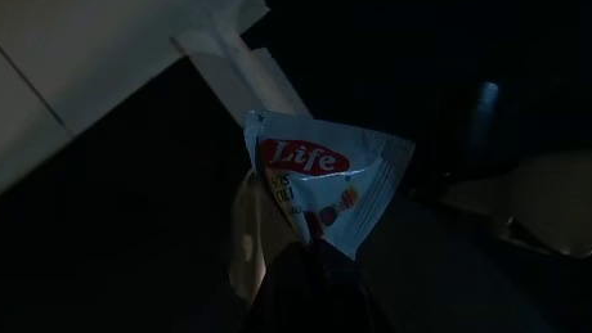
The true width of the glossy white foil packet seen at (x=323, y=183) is 0.036 m.
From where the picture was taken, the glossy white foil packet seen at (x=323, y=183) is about 0.118 m away.
